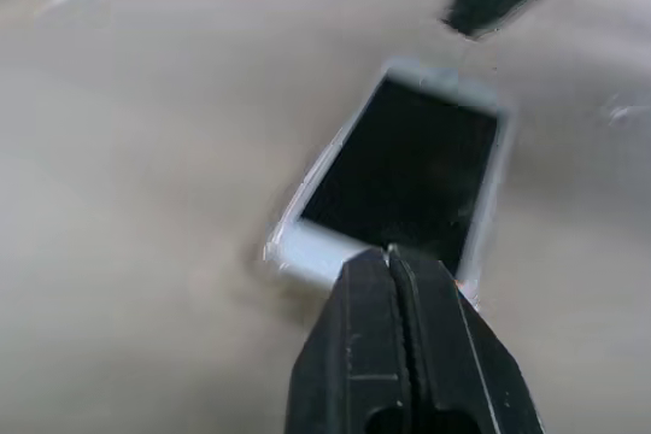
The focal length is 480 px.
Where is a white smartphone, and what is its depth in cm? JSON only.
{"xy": [453, 132], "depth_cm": 17.8}
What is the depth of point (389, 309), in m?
0.069
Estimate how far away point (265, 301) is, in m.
0.116
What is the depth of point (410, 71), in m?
0.199
